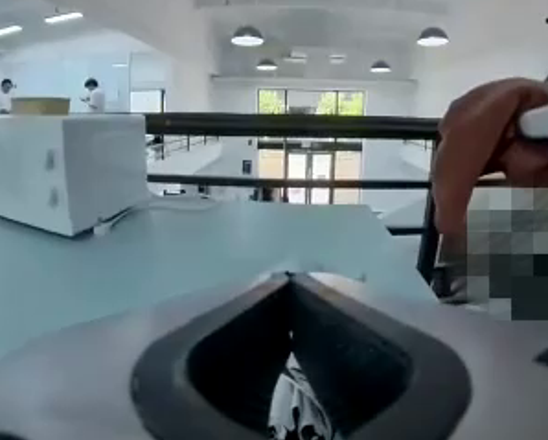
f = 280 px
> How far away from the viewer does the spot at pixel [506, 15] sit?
roughly 3022 millimetres
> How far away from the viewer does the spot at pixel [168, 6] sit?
roughly 3768 millimetres
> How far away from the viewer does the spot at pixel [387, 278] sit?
roughly 484 millimetres
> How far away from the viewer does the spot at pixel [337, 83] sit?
roughly 5860 millimetres
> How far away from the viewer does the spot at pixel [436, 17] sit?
roughly 4095 millimetres
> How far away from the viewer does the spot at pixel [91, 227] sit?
roughly 591 millimetres
